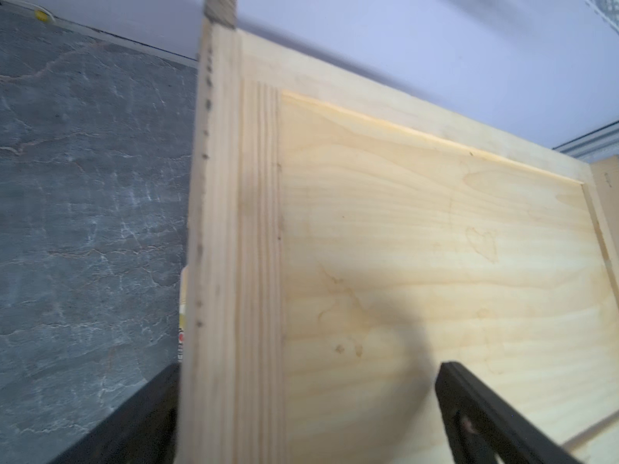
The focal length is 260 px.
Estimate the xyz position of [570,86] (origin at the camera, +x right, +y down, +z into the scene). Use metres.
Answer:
(0.429, -0.225, 0.425)

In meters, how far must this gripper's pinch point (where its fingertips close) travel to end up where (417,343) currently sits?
0.041

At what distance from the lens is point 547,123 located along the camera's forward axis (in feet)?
1.691

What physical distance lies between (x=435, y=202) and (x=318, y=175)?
0.060m

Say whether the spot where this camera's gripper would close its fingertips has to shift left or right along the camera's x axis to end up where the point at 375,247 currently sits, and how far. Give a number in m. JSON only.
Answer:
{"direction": "right", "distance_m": 0.025}

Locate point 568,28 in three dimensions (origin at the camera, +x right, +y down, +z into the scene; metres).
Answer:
(0.329, -0.243, 0.328)

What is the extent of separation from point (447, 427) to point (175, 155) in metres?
0.305

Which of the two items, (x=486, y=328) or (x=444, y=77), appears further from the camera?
(x=444, y=77)

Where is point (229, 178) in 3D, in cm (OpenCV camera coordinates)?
(-2.3, -1.4, 7.5)

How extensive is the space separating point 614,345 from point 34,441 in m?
0.405

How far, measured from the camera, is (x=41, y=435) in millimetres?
198

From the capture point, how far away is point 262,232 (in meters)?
0.077

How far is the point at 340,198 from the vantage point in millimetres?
97

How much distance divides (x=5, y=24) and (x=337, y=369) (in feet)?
1.307

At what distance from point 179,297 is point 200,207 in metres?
0.220

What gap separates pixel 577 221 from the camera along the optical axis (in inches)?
7.14

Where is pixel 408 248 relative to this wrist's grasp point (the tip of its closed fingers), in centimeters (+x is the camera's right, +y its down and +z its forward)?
(4.0, -4.3, 1.1)

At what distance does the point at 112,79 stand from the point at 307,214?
12.15 inches

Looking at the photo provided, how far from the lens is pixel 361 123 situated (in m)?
0.110

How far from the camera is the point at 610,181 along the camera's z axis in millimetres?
211

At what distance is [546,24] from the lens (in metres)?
0.322

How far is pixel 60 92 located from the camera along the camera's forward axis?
24.7 centimetres

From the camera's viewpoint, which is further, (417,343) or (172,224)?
(172,224)

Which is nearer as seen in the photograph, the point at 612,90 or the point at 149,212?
the point at 149,212

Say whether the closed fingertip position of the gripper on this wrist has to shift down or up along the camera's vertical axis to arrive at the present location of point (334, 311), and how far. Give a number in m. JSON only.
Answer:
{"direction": "up", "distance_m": 0.025}

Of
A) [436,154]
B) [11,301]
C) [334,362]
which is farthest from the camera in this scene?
[11,301]

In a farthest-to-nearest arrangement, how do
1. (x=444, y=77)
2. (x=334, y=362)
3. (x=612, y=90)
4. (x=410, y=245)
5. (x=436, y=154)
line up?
1. (x=612, y=90)
2. (x=444, y=77)
3. (x=436, y=154)
4. (x=410, y=245)
5. (x=334, y=362)
